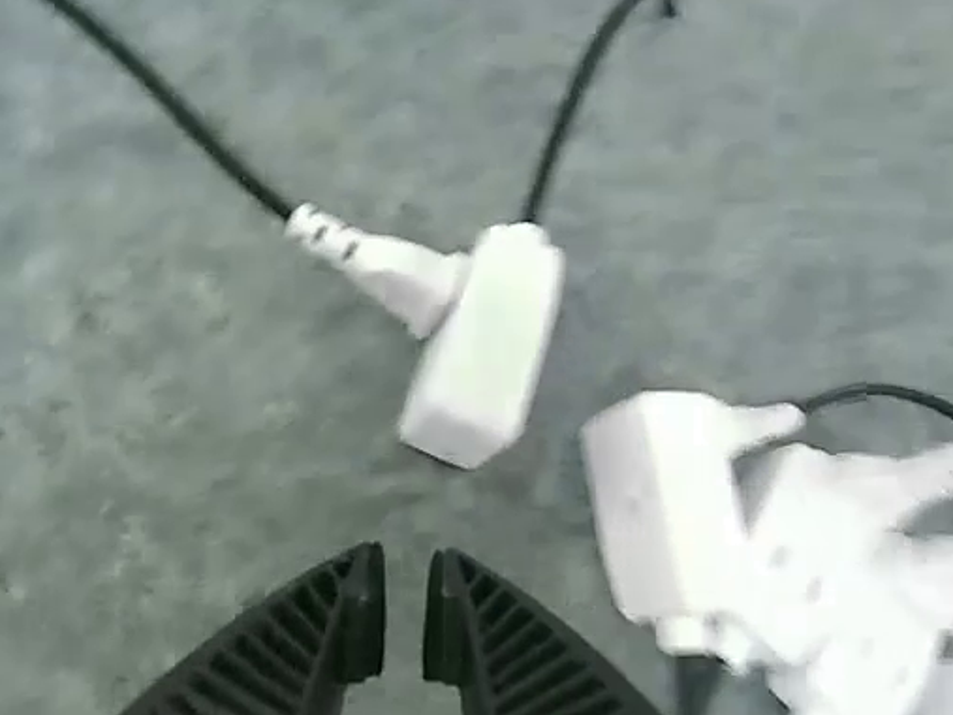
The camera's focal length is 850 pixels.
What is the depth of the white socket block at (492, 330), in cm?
18.3
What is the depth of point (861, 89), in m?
0.285
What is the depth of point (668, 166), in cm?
24.5
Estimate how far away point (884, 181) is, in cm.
27.6
